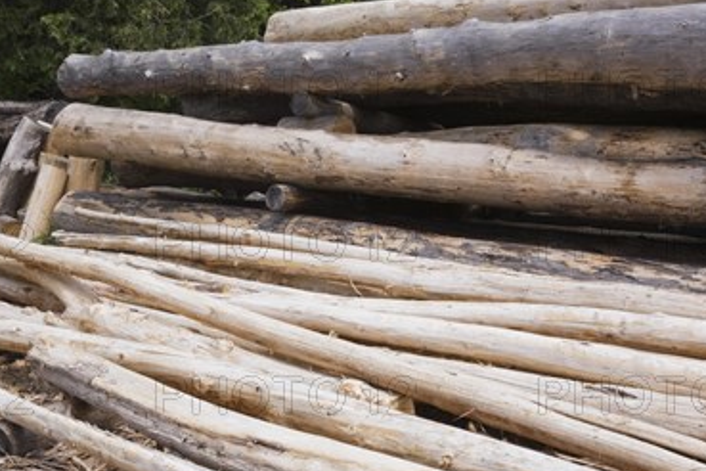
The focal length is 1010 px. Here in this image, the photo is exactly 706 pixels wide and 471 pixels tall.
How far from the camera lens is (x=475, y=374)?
3434 mm

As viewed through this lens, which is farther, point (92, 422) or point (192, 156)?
point (192, 156)

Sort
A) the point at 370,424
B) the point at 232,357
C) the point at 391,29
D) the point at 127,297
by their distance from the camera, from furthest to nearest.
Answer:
the point at 391,29, the point at 127,297, the point at 232,357, the point at 370,424

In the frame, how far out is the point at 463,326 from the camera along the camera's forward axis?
3.63m

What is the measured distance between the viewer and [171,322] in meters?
4.15

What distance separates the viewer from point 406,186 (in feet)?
15.9

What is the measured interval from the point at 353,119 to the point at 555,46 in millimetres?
1380

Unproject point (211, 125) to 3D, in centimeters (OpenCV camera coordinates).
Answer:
(-79, -61, 569)

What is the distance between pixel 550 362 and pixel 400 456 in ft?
2.12

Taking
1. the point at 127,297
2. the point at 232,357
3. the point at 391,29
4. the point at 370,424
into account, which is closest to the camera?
the point at 370,424

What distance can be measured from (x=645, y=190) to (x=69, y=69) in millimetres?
3959

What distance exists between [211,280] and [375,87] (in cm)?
127

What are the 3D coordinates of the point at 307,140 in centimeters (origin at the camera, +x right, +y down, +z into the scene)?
(-23, -48, 518)

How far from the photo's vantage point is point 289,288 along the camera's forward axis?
4.47 m

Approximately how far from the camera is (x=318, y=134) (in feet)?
16.9

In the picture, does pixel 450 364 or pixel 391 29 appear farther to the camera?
pixel 391 29

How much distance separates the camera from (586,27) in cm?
412

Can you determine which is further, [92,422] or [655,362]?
[92,422]

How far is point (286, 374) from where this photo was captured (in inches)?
143

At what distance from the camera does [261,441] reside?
314 cm

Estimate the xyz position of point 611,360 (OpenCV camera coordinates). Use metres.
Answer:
(0.84, 0.41, 3.28)

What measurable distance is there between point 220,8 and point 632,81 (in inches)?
304

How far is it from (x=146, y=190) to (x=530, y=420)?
393 cm
